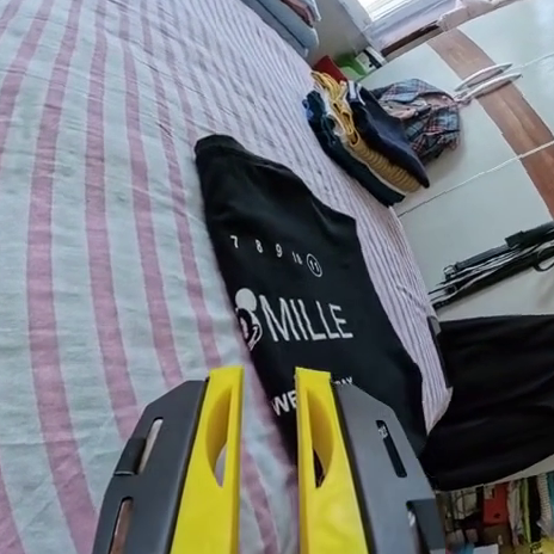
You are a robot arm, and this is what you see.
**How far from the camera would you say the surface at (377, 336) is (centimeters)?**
Its depth is about 43.9 centimeters.

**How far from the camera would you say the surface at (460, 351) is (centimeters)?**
Its depth is about 136.5 centimeters.

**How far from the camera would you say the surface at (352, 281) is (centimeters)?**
Its depth is about 46.5 centimeters.

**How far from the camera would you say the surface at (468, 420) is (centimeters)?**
Its depth is about 127.0 centimeters.

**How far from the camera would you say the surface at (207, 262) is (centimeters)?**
Its depth is about 27.2 centimeters.

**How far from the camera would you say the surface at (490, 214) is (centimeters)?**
Its depth is about 152.3 centimeters.

